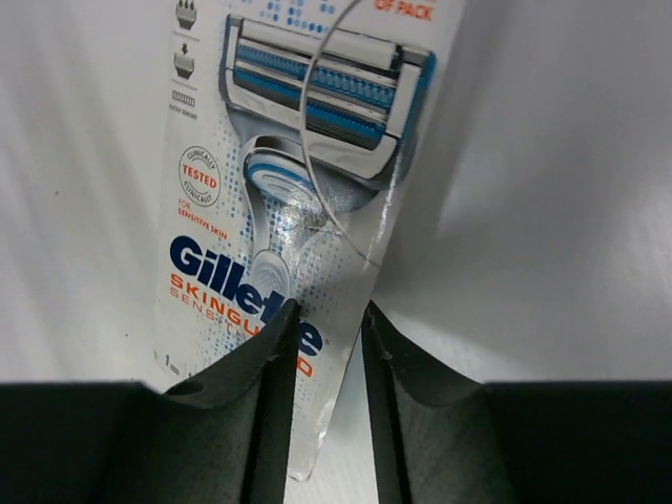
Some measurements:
Question: Which is at less depth: pixel (401, 148) or pixel (99, 103)?
Answer: pixel (401, 148)

Question: Which of these two is further from the camera: pixel (552, 51), pixel (47, 279)?
Answer: pixel (47, 279)

Question: Calculate the distance from pixel (526, 371) to pixel (99, 103). Report lengths in inches. A rough figure will do. Just the number.
Answer: 9

Question: depth from camera for pixel (19, 289)
Report lengths in inches. A rough figure will do. Just the number.
Answer: 14

Question: Order pixel (526, 371) and pixel (105, 360) by distance to the camera: which is closest?
Answer: pixel (526, 371)

Question: How much distance lies between pixel (401, 148) and pixel (47, 279), point to point, in inches? A rough figure will do. Just the number.
Answer: 13

